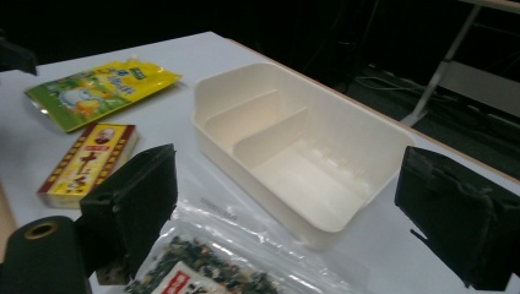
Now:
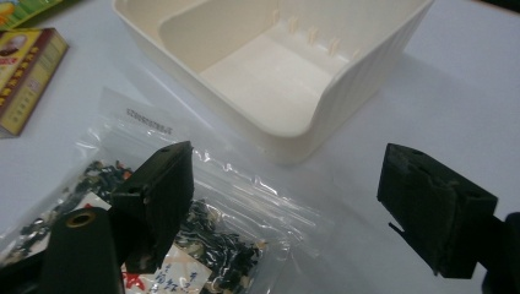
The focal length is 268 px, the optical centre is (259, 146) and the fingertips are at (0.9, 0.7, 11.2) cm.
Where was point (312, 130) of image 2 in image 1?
[344, 228]
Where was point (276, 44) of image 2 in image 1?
[300, 156]
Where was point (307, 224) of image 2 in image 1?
out of view
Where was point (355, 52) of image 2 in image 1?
[357, 170]
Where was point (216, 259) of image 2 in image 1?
out of view
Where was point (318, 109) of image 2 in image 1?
[353, 216]
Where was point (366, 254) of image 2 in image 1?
out of view
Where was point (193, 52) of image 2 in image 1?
[249, 158]
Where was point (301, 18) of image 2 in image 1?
[319, 141]
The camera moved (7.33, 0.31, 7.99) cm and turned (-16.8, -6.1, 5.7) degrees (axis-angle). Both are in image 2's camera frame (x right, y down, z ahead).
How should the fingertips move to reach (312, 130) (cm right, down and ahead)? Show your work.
In image 1: (344, 228)
Lens distortion: small
Without the rotation = (344, 228) rotated by (16.8, 6.1, -5.7) degrees = (376, 139)
Shift in x = 376 - 312 = 64 px
Pixels from centre = 376 - 259 = 117 px
Depth = (focal length * move right - pixels from centre * move ahead) / shift = (268 * 7.33 - 117 * 7.99) / 64 = (1964.44 - 934.83) / 64 = 1029.61 / 64 = 16.1 cm
Right of the camera = (x - centre x) * depth / focal length = (312 - 259) * 16.1 / 268 = 3.2 cm
Down from the camera = (y - centre y) * depth / focal length = (130 - 146) * 16.1 / 268 = -1.0 cm
From the fingertips = (right, down, depth) - fingertips = (3.2, -1.0, 16.1) - (0.9, 0.7, 11.2) = (2.3, -1.7, 4.9) cm
Between the fingers? no
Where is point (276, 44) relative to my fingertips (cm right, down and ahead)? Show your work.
In image 1: (300, 156)
Lens distortion: small
Without the rotation = (300, 156) rotated by (16.8, 6.1, -5.7) degrees = (329, 69)
Shift in x = 329 - 276 = 53 px
Pixels from centre = 329 - 259 = 70 px
Depth = (focal length * move right - pixels from centre * move ahead) / shift = (268 * 7.33 - 70 * 7.99) / 53 = (1964.44 - 559.3) / 53 = 1405.14 / 53 = 26.5 cm
Right of the camera = (x - centre x) * depth / focal length = (276 - 259) * 26.5 / 268 = 1.7 cm
Down from the camera = (y - centre y) * depth / focal length = (44 - 146) * 26.5 / 268 = -10.1 cm
From the fingertips = (right, down, depth) - fingertips = (1.7, -10.1, 26.5) - (0.9, 0.7, 11.2) = (0.8, -10.8, 15.3) cm
Between the fingers? no
